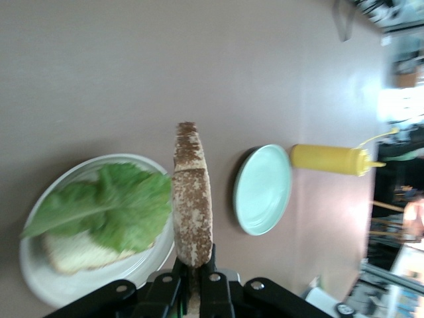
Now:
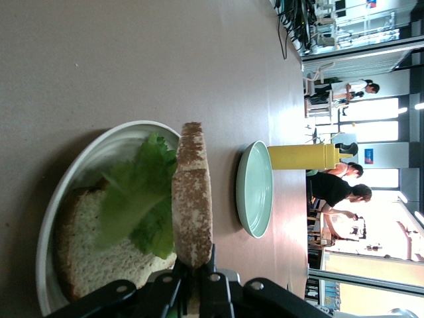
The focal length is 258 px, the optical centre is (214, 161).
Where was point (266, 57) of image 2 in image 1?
[305, 49]
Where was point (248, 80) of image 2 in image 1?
[267, 82]
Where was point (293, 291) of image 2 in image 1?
[327, 284]
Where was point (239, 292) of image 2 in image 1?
on the gripper
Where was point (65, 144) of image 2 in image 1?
[47, 175]
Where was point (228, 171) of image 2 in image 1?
[226, 175]
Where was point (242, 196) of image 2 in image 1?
[236, 198]
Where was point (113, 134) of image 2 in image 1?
[78, 169]
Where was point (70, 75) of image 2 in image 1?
[50, 130]
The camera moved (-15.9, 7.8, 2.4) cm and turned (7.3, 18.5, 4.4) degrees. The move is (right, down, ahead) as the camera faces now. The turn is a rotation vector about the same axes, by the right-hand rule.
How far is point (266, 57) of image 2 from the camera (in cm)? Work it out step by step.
Same point in image 1: (305, 49)
Lens distortion: small
Corrected for the turn = (305, 49) rotated by (-7.3, -18.5, -4.4) degrees = (209, 88)
Parallax in x = 209 - 266 = -57 px
Pixels from centre = 209 - 214 = -5 px
Depth = (focal length × move right - pixels from centre × move ahead) / parallax = (258 × (-15.9) - (-5) × 2.4) / (-57) = (-4102.2 - (-12)) / (-57) = -4090.2 / (-57) = 71.8 cm
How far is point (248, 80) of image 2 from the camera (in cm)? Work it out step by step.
Same point in image 1: (267, 82)
Lens distortion: small
Corrected for the turn = (267, 82) rotated by (-7.3, -18.5, -4.4) degrees = (178, 117)
Parallax in x = 178 - 248 = -70 px
Pixels from centre = 178 - 214 = -36 px
Depth = (focal length × move right - pixels from centre × move ahead) / parallax = (258 × (-15.9) - (-36) × 2.4) / (-70) = (-4102.2 - (-86.4)) / (-70) = -4015.8 / (-70) = 57.4 cm
